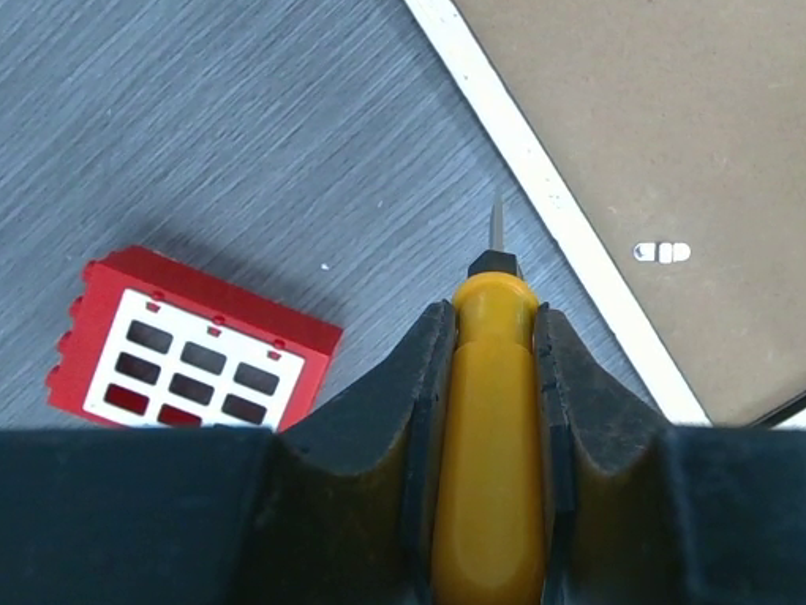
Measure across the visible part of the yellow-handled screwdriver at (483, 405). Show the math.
Actual size ≈ 1.1 cm
Edges: (448, 405), (536, 405)
Size in the image = 536 - 448 = 88 px
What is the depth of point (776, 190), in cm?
28.6
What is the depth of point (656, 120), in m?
0.278
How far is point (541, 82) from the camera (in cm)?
27.3
